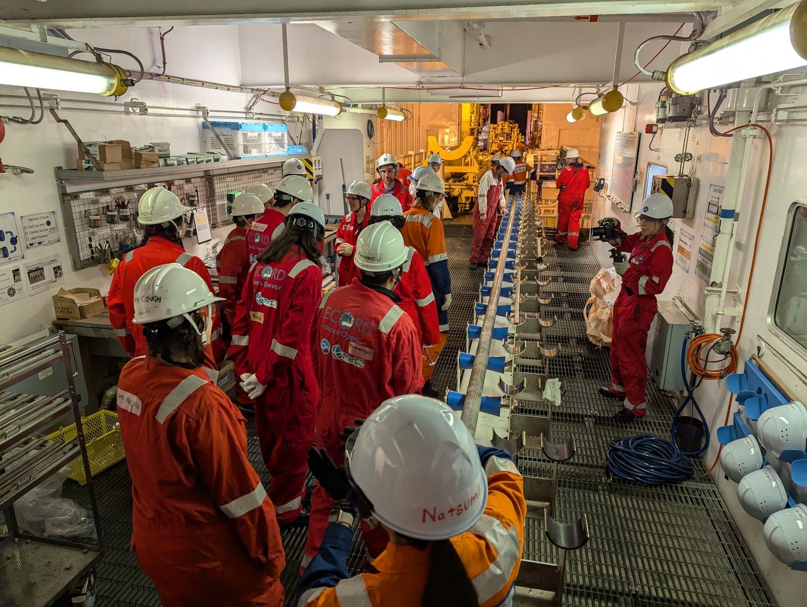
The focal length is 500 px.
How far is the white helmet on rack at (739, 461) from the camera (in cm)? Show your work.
Endpoints: (722, 468), (760, 449)
Physical span ≈ 24.7 cm
Span in the image = sqrt((760 - 722)^2 + (468 - 449)^2) = 42 px
Depth = focal length * physical span / span in the image = 500 * 24.7 / 42 = 294.0 cm
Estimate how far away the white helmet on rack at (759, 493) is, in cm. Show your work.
Endpoints: (743, 476), (765, 520)
Physical span ≈ 25.3 cm
Span in the image = sqrt((765 - 743)^2 + (520 - 476)^2) = 49 px
Depth = focal length * physical span / span in the image = 500 * 25.3 / 49 = 258.2 cm
